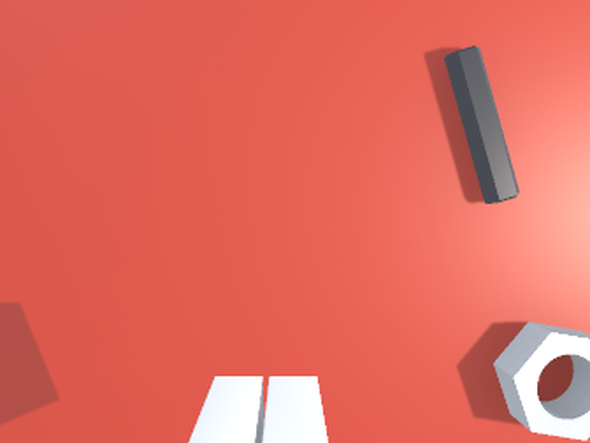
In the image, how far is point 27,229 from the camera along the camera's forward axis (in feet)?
0.54

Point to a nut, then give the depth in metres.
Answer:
(583, 387), 0.170 metres

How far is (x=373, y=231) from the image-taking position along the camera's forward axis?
0.559ft

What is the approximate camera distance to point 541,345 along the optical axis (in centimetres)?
16.1

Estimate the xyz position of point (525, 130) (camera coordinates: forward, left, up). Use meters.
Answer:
(0.172, -0.062, 0.024)

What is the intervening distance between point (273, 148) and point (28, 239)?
6.6 centimetres

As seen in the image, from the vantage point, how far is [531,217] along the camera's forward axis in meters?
0.17

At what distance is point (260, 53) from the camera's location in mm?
166

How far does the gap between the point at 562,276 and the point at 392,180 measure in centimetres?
5.4

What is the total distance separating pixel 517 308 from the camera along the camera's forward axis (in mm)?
174

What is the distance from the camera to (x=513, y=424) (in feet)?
0.58

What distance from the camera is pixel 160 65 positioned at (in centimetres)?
16.4

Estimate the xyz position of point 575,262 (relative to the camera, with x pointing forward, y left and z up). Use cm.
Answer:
(17.5, -7.6, -1.1)
